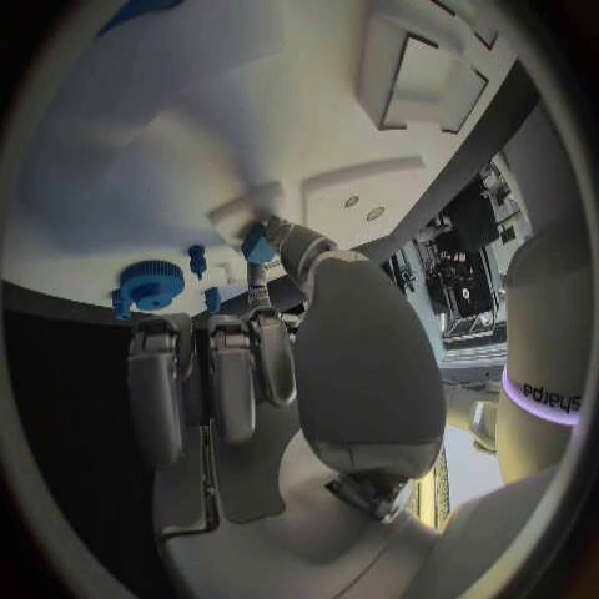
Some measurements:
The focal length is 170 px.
Tell me how far into the scene the blue gear seen at 150,282 sits, measured from the camera.
=> 10.9 cm.
Which of these is closer to the viewer: the spot at 237,245 or the spot at 310,191?
=> The spot at 310,191.
Who's closer to the camera, the spot at 201,242 or the spot at 308,136?
=> The spot at 308,136.
